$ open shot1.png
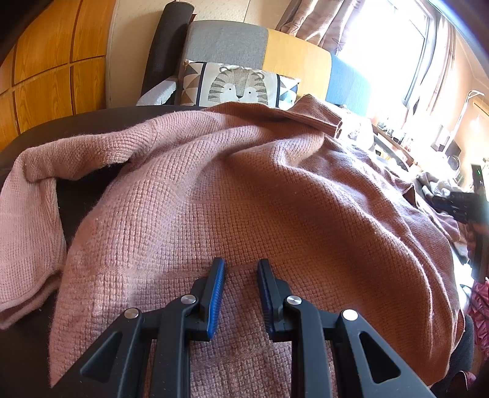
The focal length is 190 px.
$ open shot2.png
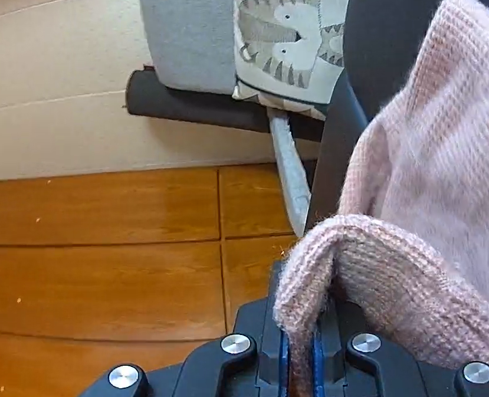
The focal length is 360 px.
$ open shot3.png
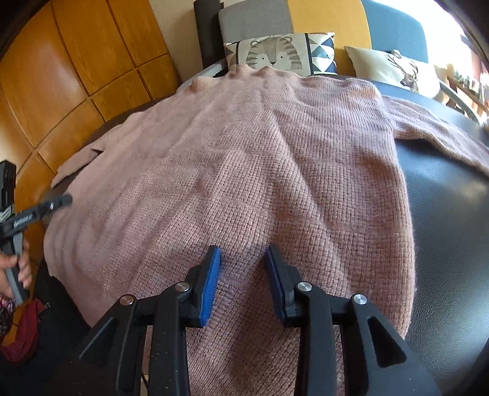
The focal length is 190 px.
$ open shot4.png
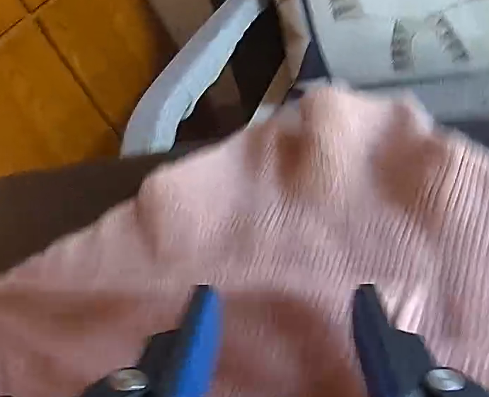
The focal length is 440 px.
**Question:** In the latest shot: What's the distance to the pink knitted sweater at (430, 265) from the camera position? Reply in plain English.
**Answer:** Roughly 16.2cm from the viewpoint.

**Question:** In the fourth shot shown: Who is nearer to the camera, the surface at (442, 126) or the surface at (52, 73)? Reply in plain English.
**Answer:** The surface at (442, 126) is the nearer one.

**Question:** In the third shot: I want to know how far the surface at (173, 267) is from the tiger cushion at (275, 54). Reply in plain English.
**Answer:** roughly 84.5cm

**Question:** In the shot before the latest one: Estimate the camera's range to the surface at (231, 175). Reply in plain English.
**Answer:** 15.7cm, roughly.

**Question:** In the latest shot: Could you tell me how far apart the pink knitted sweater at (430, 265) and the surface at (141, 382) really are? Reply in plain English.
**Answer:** About 12.5cm, straight-line.

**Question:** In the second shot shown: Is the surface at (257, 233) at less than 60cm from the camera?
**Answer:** No.

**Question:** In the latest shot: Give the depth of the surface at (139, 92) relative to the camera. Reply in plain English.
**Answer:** Its depth is about 115.0cm.

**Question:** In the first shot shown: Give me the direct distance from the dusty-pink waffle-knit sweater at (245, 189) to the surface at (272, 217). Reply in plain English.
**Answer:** About 3.4cm, straight-line.

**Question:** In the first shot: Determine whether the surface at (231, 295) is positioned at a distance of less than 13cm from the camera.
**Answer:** Yes.

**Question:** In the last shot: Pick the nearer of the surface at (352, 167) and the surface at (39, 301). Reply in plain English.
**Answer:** The surface at (352, 167) is closer.

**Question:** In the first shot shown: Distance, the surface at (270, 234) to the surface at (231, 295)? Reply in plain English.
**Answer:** Just about 5.1cm.

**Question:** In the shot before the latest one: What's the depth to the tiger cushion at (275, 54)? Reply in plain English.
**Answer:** I'd estimate 60.0cm.

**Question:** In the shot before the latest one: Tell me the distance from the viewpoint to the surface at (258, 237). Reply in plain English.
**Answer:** The surface at (258, 237) sits about 11.9cm away.

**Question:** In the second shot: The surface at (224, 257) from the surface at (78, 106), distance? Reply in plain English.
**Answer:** Estimated: 78.2cm.

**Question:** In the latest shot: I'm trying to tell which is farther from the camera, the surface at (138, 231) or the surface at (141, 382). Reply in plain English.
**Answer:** My answer is the surface at (138, 231).

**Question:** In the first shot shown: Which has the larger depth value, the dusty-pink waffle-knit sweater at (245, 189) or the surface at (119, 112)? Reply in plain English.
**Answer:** Probably the surface at (119, 112).

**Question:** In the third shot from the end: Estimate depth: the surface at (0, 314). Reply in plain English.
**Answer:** Somewhere near 110.8cm.

